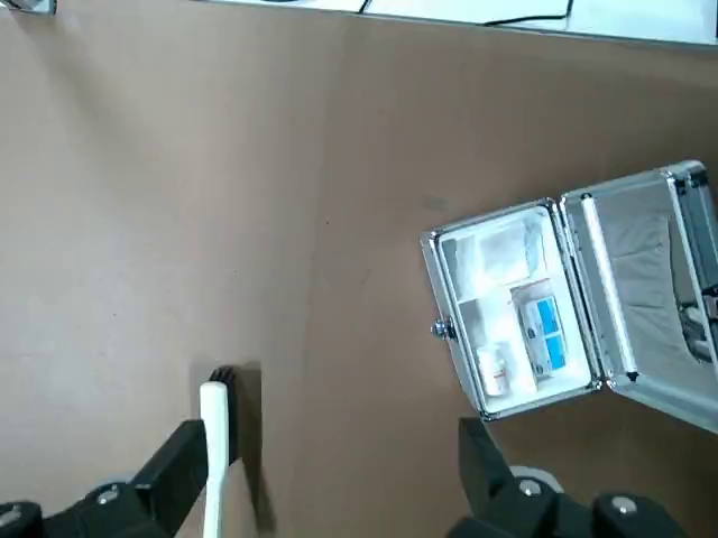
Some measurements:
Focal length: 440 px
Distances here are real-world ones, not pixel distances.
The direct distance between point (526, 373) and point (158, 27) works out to 70.3 centimeters.
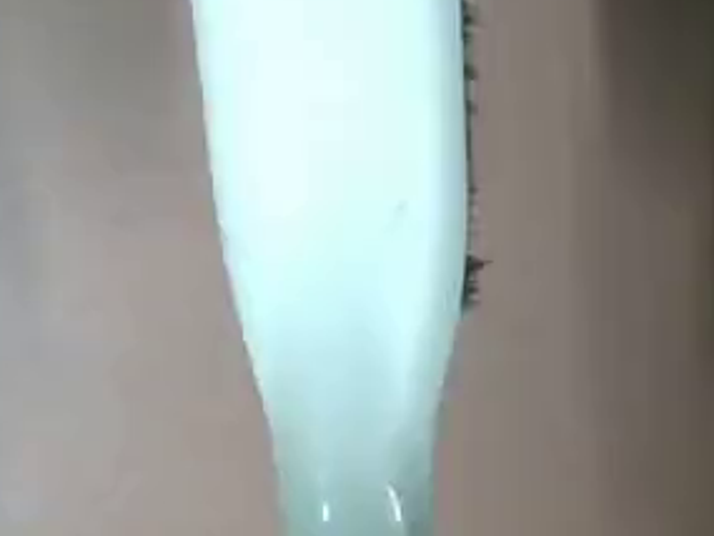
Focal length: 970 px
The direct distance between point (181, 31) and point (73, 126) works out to 4.5 centimeters.
